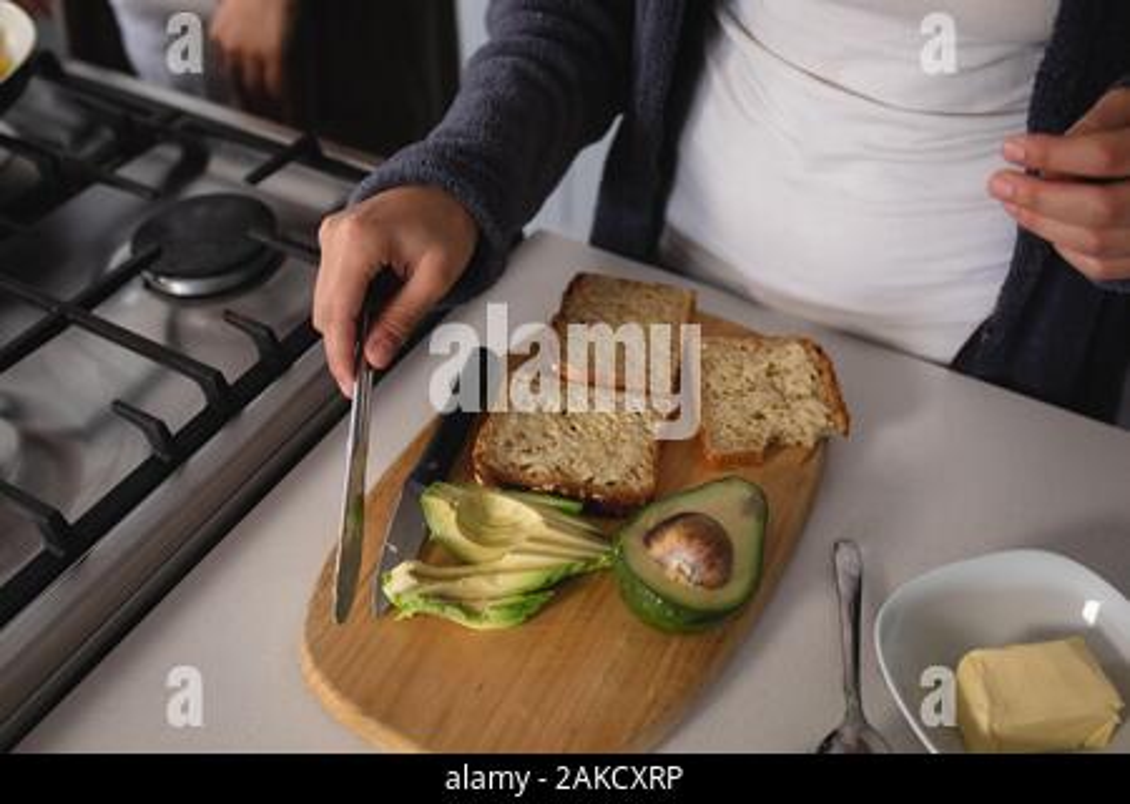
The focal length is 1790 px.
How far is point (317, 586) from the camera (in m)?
0.964
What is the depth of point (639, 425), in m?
1.047
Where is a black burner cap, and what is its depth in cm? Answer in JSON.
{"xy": [207, 244], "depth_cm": 114.4}
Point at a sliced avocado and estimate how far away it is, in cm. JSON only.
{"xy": [508, 566], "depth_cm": 95.5}
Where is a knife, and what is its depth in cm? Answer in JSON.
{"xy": [357, 453], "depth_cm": 95.5}
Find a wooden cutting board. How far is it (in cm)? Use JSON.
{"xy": [548, 654], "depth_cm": 93.1}
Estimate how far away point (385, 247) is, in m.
0.997
